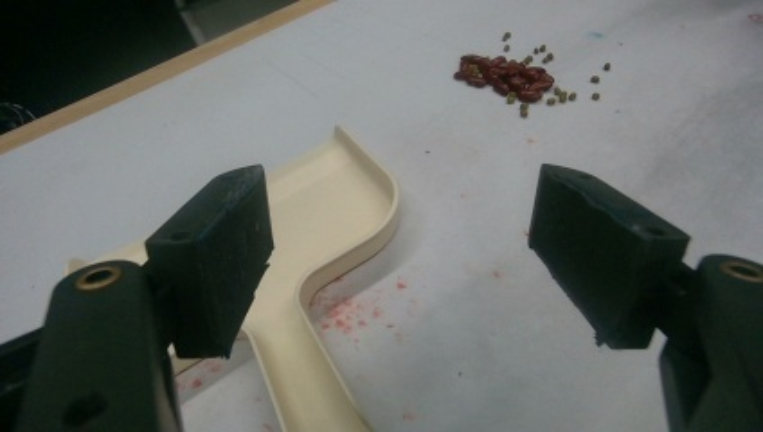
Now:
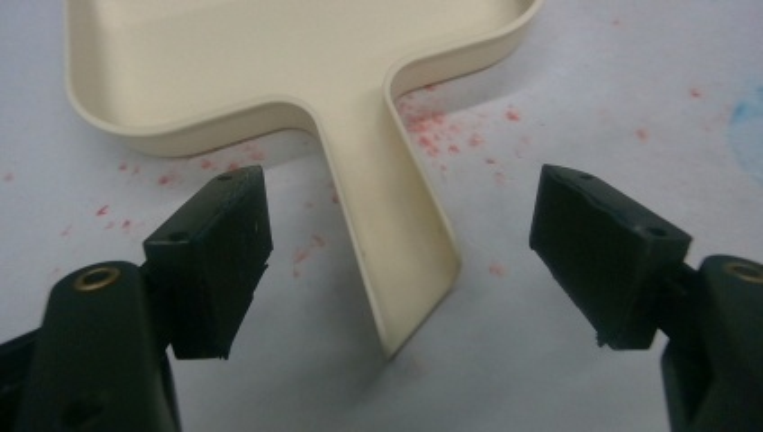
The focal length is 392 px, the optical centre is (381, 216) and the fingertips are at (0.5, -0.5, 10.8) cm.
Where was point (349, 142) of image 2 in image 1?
[281, 337]
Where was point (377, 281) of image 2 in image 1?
out of view
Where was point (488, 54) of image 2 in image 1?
[375, 244]
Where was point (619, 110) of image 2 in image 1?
[477, 260]
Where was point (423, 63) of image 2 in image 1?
[326, 268]
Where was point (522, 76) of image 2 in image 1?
[404, 252]
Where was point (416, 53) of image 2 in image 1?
[317, 262]
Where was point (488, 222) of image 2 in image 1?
[396, 377]
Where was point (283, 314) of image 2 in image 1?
out of view
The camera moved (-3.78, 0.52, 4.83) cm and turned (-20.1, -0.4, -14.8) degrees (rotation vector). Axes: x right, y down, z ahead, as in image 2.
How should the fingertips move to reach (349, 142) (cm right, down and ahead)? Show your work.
Match in image 1: (281, 337)
Lens distortion: small
With the camera's turn undone = (281, 337) rotated by (20.1, 0.4, 14.8) degrees = (278, 169)
Disparity in x = 278 − 349 = -71 px
Pixels from centre = 278 − 381 = -103 px
Depth = (focal length × move right − pixels from centre × move ahead) ÷ disparity = (392 × (-3.78) − (-103) × 4.83) ÷ (-71) = (-1481.76 − (-497.49)) ÷ (-71) = -984.27 ÷ (-71) = 13.9 cm
Right of the camera = (x − centre x) × depth ÷ focal length = (349 − 381) × 13.9 ÷ 392 = -1.1 cm
Down from the camera = (y − centre y) × depth ÷ focal length = (142 − 216) × 13.9 ÷ 392 = -2.6 cm
From the fingertips = (right, down, depth) − fingertips = (-1.1, -2.6, 13.9) − (0.5, -0.5, 10.8) = (-1.6, -2.1, 3.1) cm
Between the fingers? no
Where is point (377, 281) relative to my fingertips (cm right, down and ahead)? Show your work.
Match in image 1: out of view, so can't triangulate
Depth ≈ 12.3 cm
Right of the camera = (x − centre x) × depth ÷ focal length = (377 − 381) × 12.3 ÷ 392 = -0.1 cm
Down from the camera = (y − centre y) × depth ÷ focal length = (281 − 216) × 12.3 ÷ 392 = 2.0 cm
From the fingertips = (right, down, depth) − fingertips = (-0.1, 2.0, 12.3) − (0.5, -0.5, 10.8) = (-0.6, 2.5, 1.5) cm
Between the fingers? no
